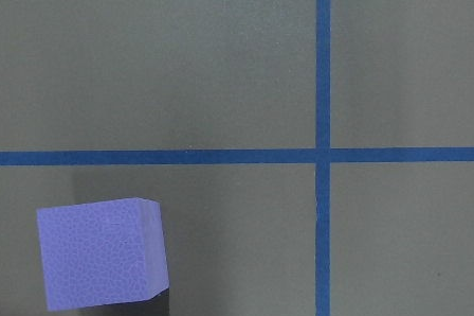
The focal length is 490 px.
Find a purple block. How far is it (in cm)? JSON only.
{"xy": [102, 249], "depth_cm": 28.6}
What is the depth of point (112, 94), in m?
0.344
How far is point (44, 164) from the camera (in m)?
0.346
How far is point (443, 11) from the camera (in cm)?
33.7
